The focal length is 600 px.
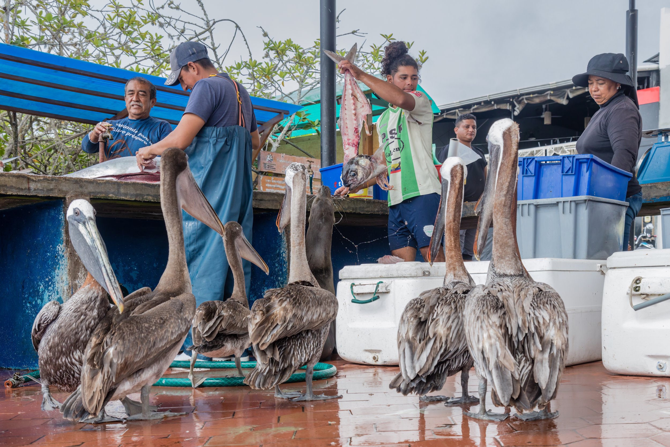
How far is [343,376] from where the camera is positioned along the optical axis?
512 centimetres

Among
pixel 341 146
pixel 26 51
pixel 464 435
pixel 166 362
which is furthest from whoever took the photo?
pixel 341 146

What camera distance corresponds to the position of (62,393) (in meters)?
4.47

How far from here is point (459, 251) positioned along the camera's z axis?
13.7ft

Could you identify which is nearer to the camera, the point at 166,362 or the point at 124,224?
the point at 166,362

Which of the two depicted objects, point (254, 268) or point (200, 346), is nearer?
point (200, 346)

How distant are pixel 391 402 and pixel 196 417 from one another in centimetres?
121

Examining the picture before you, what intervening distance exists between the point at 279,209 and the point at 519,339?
11.2 ft

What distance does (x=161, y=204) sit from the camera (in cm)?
403

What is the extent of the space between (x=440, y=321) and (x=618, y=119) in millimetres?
3261

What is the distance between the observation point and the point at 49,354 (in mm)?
3484

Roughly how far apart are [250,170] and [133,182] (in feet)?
3.36

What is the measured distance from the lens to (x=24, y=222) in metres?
5.68

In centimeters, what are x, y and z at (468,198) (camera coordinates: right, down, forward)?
(164, -30, 739)

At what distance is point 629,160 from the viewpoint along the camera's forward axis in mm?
5512

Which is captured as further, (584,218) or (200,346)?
(584,218)

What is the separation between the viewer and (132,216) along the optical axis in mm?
6320

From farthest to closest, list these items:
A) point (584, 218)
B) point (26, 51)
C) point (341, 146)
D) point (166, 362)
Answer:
1. point (341, 146)
2. point (26, 51)
3. point (584, 218)
4. point (166, 362)

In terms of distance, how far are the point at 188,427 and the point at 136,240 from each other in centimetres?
367

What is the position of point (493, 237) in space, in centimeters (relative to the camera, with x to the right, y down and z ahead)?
(96, 8, 368)

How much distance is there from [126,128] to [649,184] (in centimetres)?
546

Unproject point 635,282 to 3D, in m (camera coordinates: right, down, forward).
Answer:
(2.29, 0.45, 4.60)

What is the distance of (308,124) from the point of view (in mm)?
11008
